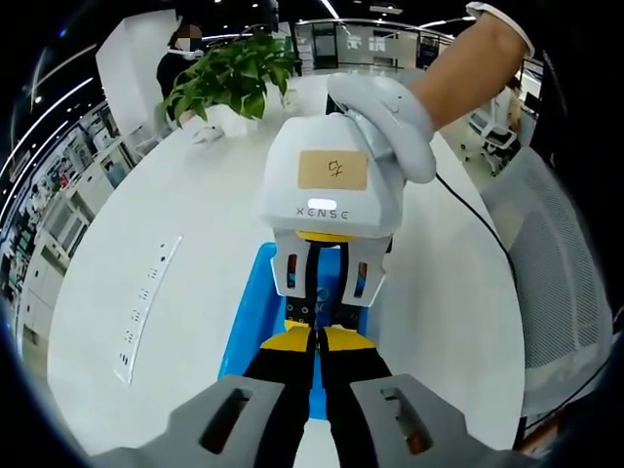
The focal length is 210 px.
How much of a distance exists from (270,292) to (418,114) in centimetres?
23.1

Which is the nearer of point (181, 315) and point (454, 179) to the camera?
point (181, 315)

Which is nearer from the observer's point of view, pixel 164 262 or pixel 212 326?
pixel 212 326

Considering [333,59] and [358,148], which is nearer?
[358,148]

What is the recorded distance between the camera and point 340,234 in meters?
0.079

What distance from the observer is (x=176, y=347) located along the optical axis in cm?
19.8

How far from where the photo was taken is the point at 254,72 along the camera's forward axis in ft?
1.108

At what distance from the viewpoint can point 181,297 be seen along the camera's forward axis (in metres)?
0.244

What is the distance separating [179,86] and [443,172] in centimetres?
73.5

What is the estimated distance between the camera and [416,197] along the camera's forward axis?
33.2cm

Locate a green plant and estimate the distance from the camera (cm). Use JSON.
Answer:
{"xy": [233, 73], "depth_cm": 34.7}

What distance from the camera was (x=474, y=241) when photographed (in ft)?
0.866

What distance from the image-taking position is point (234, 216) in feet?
1.100

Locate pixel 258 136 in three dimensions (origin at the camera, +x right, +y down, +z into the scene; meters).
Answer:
(-0.169, -0.290, 0.537)

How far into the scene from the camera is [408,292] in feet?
0.757

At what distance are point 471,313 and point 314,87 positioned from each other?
3.977 feet

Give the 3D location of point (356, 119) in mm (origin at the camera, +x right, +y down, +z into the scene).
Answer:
(16, -48, 75)
